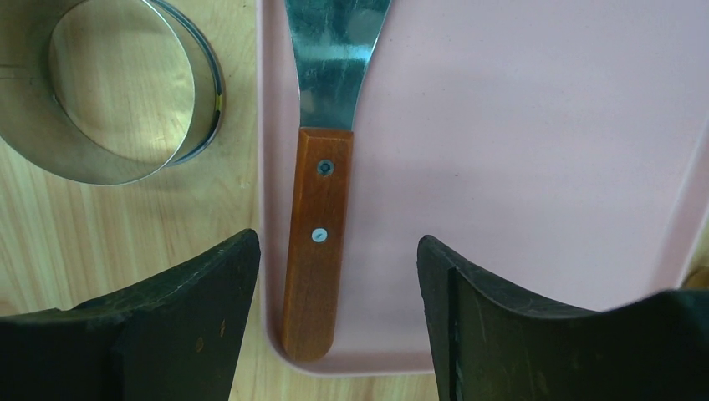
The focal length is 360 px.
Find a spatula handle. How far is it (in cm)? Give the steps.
Pixel: (323, 162)
Opposite edges: (289, 242), (342, 247)
Apparent span = √((342 - 289)² + (247 - 242)²) = 53 px
Actual span ≈ 2.3 cm
Depth = focal length × actual span / apparent span = 360 × 2.3 / 53 = 15.6 cm
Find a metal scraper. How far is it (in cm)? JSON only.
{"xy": [335, 25], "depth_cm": 14.1}
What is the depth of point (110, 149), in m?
0.15
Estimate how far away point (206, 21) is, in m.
0.14
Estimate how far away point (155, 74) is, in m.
0.14
